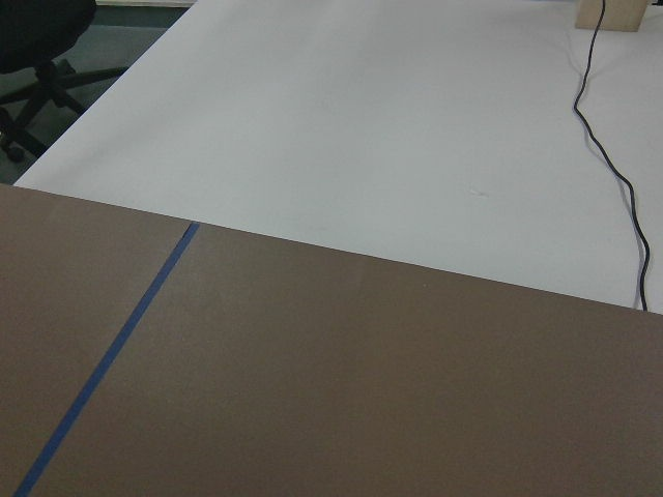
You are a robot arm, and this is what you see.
Question: For this image, is the surface at [631, 93] less than 300 mm away from the camera? True or false?
Answer: False.

Question: How far away does the surface at [513, 317] sit from the point where this was shot (mm)?
Answer: 360 mm.

Question: depth from camera for the surface at [539, 222]
[mm]
Answer: 553 mm.

Question: Give me the range from the camera to the surface at [474, 34]. [mm]
Answer: 810 mm.

Question: From the camera, how far is the surface at [32, 319] (mm)?
Answer: 404 mm.

